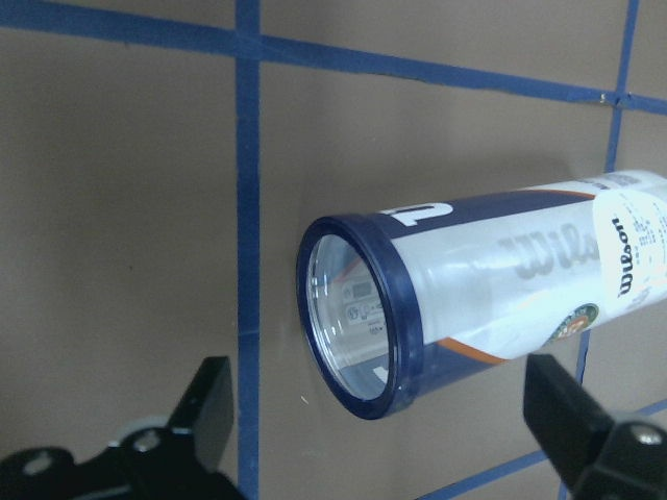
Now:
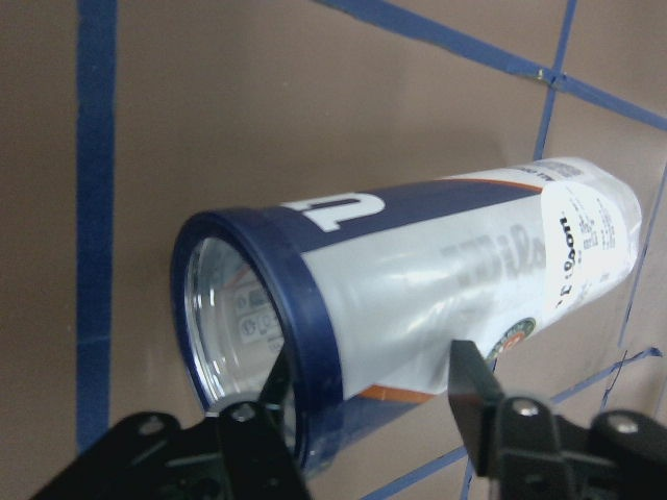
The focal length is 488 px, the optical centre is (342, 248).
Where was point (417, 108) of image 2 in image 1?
[484, 140]
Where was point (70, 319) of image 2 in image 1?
[234, 305]
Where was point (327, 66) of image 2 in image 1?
[406, 116]
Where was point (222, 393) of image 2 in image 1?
[336, 362]
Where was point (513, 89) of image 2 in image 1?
[575, 114]
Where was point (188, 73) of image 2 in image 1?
[306, 134]
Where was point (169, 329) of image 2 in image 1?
[297, 315]
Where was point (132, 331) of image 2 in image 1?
[273, 316]
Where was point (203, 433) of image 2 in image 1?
on the gripper
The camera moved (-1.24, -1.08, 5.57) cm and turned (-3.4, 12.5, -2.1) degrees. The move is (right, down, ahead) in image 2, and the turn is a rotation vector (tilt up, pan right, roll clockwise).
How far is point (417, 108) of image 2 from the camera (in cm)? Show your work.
Same point in image 1: (484, 140)
Lens distortion: small
Without the rotation = (484, 140) rotated by (3.4, -12.5, 2.1) degrees = (379, 117)
Disparity in x = 379 − 417 = -38 px
Pixels from centre = 379 − 342 = 37 px
Depth = (focal length × move right − pixels from centre × move ahead) / disparity = (488 × (-1.24) − 37 × 5.57) / (-38) = (-605.12 − 206.09) / (-38) = -811.21 / (-38) = 21.3 cm
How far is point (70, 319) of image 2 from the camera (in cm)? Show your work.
Same point in image 1: (234, 305)
Lens distortion: small
Without the rotation = (234, 305) rotated by (3.4, -12.5, 2.1) degrees = (114, 273)
Disparity in y = 273 − 319 = -46 px
Pixels from centre = 273 − 248 = 25 px
Depth = (focal length × move down − pixels from centre × move ahead) / disparity = (488 × (-1.08) − 25 × 5.57) / (-46) = (-527.04 − 139.25) / (-46) = -666.29 / (-46) = 14.5 cm
